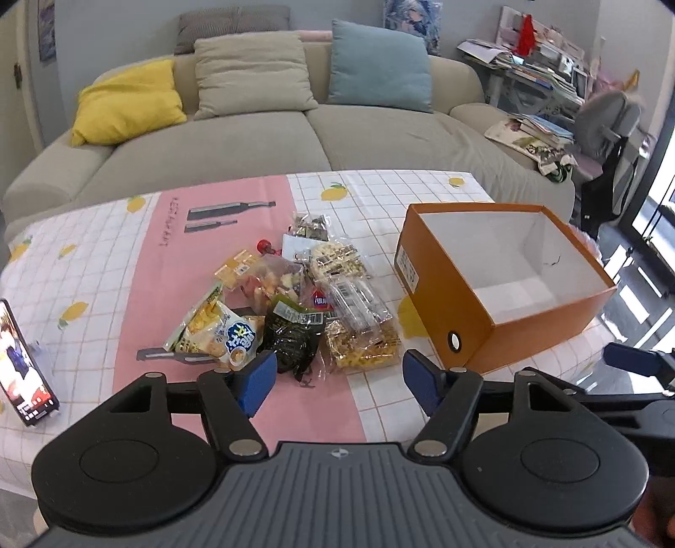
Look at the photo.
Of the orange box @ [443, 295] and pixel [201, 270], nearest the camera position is the orange box @ [443, 295].
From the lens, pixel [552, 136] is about 930mm away.
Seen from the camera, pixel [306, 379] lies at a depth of 350mm.
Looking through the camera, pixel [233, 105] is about 927mm away.
